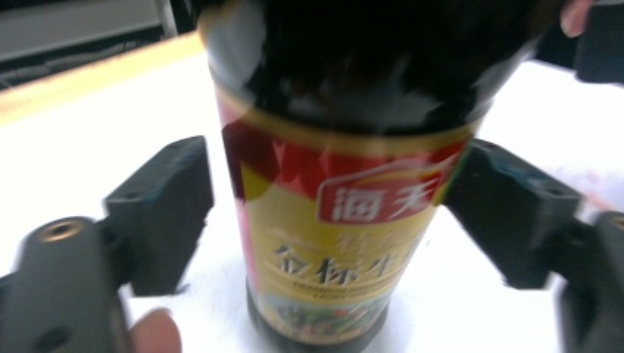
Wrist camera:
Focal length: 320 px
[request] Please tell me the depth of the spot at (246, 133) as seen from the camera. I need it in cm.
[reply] 6.5cm
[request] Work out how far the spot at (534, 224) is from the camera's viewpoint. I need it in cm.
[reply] 7.5cm
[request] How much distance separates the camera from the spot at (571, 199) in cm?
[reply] 7.4cm
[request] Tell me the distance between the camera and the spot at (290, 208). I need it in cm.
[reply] 7.2cm
